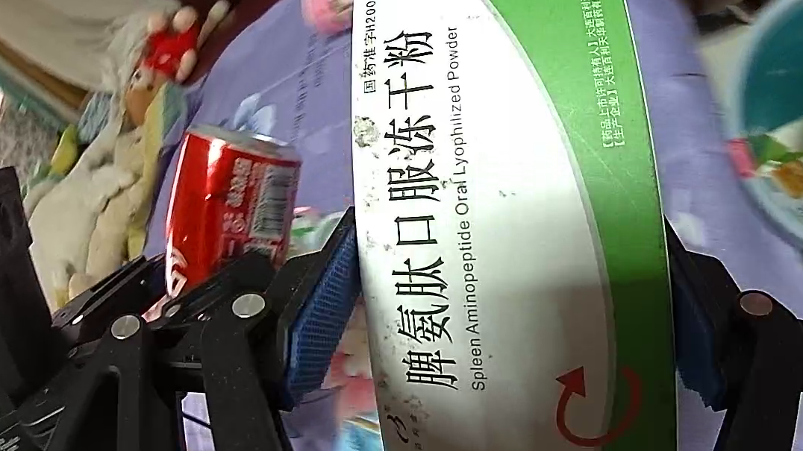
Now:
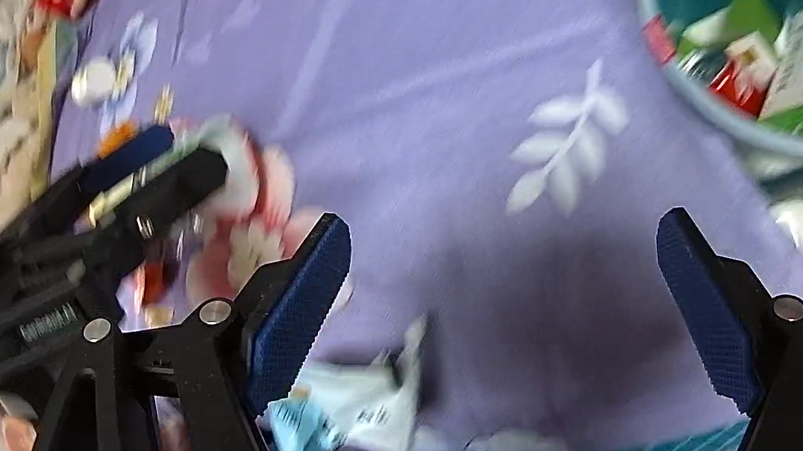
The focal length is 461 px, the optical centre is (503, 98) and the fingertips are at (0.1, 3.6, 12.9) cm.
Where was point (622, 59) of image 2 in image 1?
[706, 185]
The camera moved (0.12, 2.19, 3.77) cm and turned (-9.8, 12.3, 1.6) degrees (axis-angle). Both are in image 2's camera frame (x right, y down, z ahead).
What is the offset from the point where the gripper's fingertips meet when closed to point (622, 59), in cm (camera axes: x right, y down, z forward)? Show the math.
Same point in image 1: (706, 185)
Lens distortion: too large to triangulate
Depth by eye ≈ 22.3 cm
Right of the camera = (x - centre x) × depth / focal length = (622 - 503) × 22.3 / 461 = 5.8 cm
Down from the camera = (y - centre y) × depth / focal length = (59 - 98) × 22.3 / 461 = -1.9 cm
Offset = (right, down, depth) - fingertips = (5.8, -1.9, 22.3) - (0.1, 3.6, 12.9) = (5.7, -5.5, 9.4) cm
Would the fingertips close on that exact spot? no
